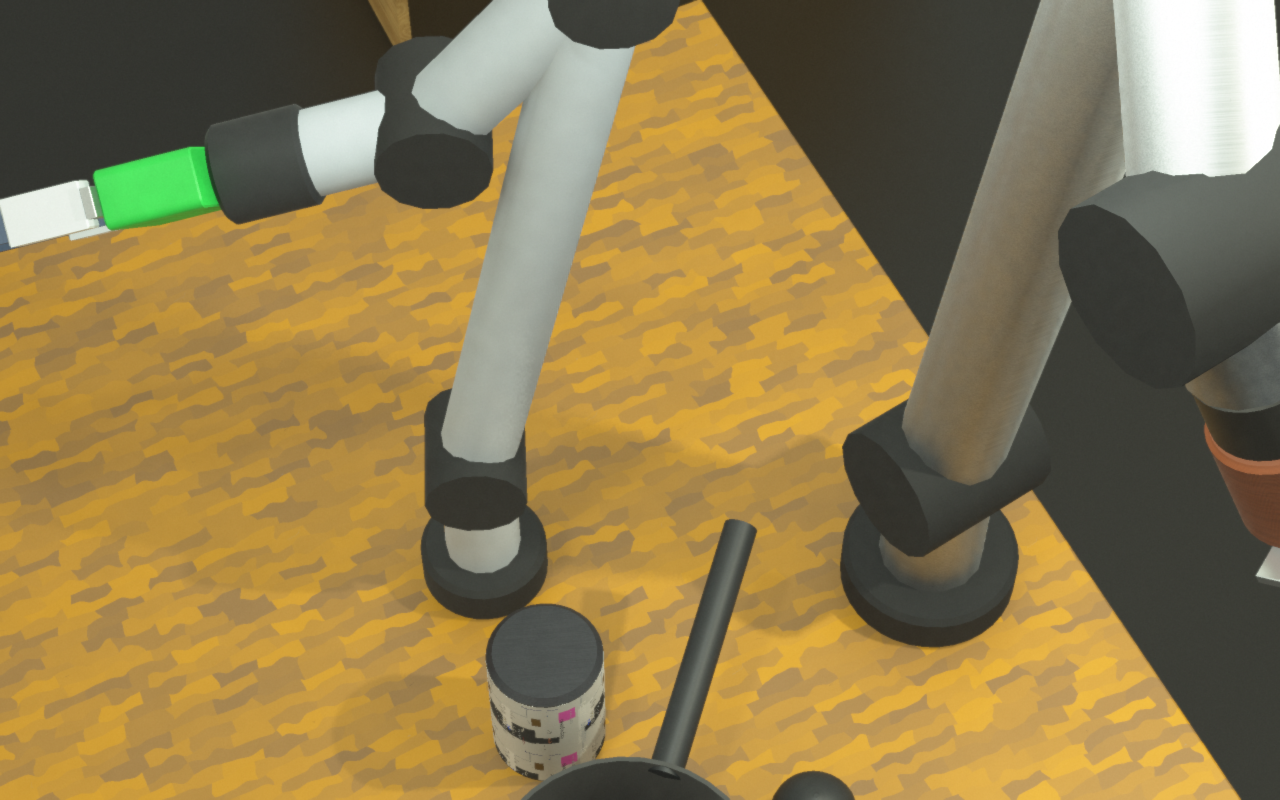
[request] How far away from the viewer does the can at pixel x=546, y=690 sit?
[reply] Approximately 1.6 m.
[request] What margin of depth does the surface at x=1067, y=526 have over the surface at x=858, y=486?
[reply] The surface at x=1067, y=526 is farther by 1.1 m.
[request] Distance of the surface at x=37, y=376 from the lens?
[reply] 1.9 m, roughly.
